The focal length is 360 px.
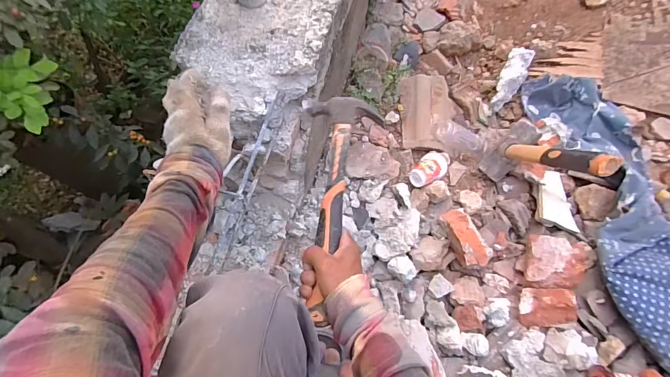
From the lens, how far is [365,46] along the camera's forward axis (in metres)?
0.92

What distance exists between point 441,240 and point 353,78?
446 mm

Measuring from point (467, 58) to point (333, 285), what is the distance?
2.726ft

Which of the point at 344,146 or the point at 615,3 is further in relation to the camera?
the point at 615,3

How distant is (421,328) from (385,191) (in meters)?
0.29

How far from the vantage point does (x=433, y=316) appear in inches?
28.22

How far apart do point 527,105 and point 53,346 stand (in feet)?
3.33

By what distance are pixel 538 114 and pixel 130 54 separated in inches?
55.79

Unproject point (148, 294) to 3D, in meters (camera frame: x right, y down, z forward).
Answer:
(-0.159, 0.090, 0.305)

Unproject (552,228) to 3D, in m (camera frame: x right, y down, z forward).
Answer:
(0.482, 0.088, 0.794)

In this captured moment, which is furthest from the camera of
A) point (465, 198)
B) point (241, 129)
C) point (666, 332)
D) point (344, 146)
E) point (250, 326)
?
point (465, 198)

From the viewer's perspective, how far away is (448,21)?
0.96 meters

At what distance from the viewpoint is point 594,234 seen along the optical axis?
0.76 metres

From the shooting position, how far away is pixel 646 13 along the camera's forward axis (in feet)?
3.08

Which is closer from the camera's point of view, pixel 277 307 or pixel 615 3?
pixel 277 307

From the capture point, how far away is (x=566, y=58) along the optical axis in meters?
0.94

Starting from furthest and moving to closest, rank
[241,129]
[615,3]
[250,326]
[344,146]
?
[615,3], [241,129], [344,146], [250,326]

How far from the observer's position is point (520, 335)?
0.70 metres

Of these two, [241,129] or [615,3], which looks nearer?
[241,129]

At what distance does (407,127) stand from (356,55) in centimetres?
22.4

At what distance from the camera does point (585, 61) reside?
3.038 feet

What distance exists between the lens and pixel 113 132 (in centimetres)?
91.7

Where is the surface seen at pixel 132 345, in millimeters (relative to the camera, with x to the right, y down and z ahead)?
(-155, 120, 275)
